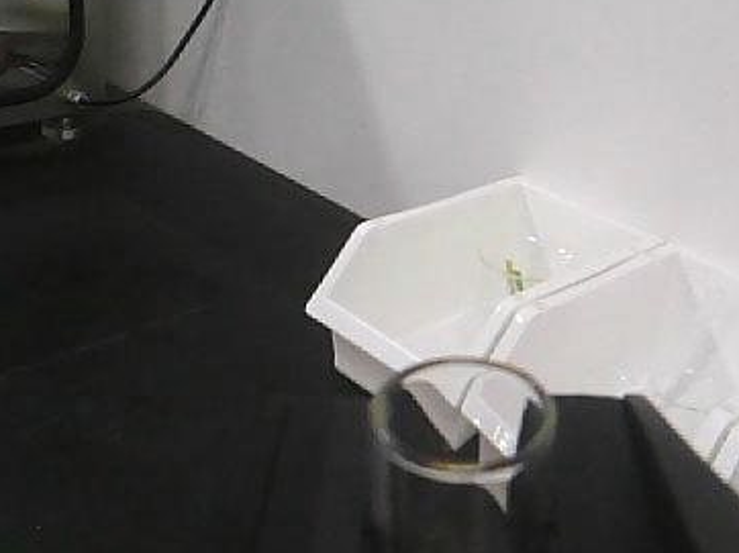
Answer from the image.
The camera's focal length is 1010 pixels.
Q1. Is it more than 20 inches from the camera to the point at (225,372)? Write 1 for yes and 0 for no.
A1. 1

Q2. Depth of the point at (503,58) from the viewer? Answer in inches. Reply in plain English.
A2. 33.5 inches.

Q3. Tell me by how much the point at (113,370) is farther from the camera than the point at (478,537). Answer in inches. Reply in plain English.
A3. Looks like 26.5 inches.

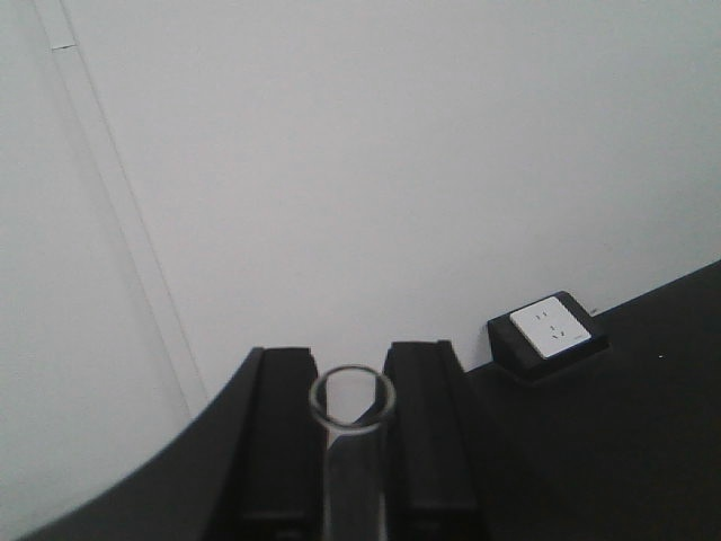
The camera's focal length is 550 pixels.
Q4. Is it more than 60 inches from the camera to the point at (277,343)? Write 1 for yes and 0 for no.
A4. 0

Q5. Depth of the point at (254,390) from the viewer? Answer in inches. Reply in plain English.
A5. 4.1 inches.

